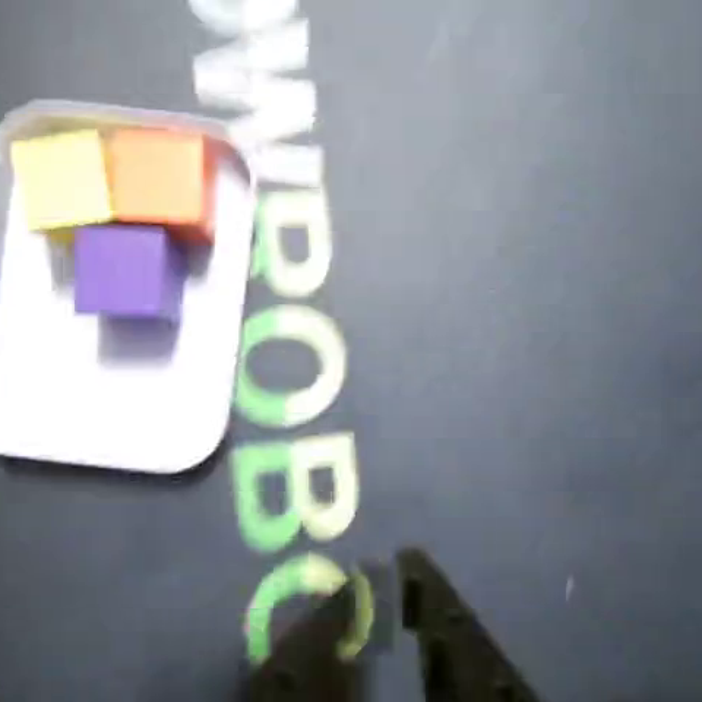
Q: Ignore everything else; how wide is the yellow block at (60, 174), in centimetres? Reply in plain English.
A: The yellow block at (60, 174) measures 2.4 centimetres across.
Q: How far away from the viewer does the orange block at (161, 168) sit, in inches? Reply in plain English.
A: The z-distance from the camera to the orange block at (161, 168) is 5.8 inches.
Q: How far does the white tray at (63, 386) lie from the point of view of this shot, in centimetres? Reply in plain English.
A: The camera sees the white tray at (63, 386) at a depth of 16.0 centimetres.
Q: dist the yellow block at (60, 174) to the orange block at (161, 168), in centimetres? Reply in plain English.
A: The yellow block at (60, 174) and the orange block at (161, 168) are 2.8 centimetres apart.
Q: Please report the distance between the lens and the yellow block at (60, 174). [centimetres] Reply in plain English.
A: Along the camera's viewing axis, the yellow block at (60, 174) is 14.4 centimetres out.
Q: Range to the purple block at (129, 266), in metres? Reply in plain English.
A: The range from the camera to the purple block at (129, 266) is 0.145 metres.
